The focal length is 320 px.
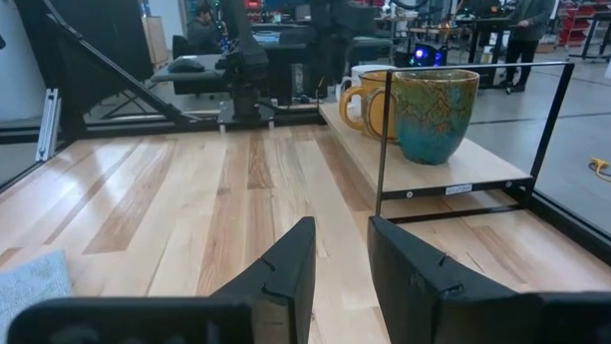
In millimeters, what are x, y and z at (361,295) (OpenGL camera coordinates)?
(51, -113, -294)

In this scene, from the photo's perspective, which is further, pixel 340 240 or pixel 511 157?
pixel 511 157

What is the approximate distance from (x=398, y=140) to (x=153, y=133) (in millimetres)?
540

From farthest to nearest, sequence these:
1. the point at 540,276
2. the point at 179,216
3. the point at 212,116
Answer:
the point at 212,116 > the point at 179,216 > the point at 540,276

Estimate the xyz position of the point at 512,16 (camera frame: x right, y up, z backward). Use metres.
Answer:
(2.519, 1.890, -3.858)

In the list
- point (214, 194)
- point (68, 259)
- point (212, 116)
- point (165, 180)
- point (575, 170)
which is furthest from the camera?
point (575, 170)

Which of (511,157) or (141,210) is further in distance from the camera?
(511,157)

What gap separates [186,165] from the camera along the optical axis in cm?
56.7

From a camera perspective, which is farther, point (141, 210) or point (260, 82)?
point (260, 82)

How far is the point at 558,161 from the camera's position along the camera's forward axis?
8.518ft

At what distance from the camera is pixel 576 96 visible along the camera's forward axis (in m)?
4.21

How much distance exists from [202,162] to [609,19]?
6.59 metres

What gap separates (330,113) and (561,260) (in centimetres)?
45.3

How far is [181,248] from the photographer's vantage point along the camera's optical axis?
361mm

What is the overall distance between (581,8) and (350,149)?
6255 millimetres

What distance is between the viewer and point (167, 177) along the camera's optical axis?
1.704ft

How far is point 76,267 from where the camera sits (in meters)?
0.34

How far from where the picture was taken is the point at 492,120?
11.620ft

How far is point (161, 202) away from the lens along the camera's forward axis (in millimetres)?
452

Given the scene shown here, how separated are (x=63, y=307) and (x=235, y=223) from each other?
0.38 meters

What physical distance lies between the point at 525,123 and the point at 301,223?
13.352 feet

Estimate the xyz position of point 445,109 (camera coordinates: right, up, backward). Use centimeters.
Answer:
(16.8, 7.5, -38.5)

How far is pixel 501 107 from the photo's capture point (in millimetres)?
3954
